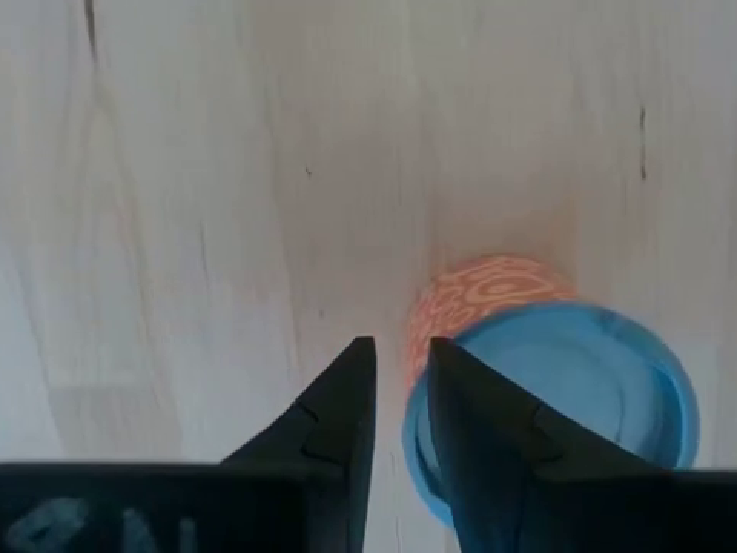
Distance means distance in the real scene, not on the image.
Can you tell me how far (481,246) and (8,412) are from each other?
0.181 meters

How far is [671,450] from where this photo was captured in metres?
0.116

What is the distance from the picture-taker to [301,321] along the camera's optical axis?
0.539 feet

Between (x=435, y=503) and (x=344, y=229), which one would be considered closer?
(x=435, y=503)

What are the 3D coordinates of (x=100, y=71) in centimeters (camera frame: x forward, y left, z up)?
(14.6, 8.2, 6.3)

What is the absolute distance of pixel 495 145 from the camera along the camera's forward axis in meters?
0.149

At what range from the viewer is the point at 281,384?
0.170 metres

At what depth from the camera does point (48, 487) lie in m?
0.032

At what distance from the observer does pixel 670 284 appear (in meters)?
0.157

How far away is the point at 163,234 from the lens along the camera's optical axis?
0.519 feet

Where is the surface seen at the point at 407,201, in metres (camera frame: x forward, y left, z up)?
(0.153, -0.012, 0.023)

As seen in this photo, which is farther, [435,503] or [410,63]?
[410,63]

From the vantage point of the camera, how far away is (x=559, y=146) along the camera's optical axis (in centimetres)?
14.8

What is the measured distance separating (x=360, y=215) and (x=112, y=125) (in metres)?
0.083

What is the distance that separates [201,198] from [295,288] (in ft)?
0.136

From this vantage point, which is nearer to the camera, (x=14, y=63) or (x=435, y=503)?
(x=435, y=503)

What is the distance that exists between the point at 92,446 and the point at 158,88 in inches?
5.16
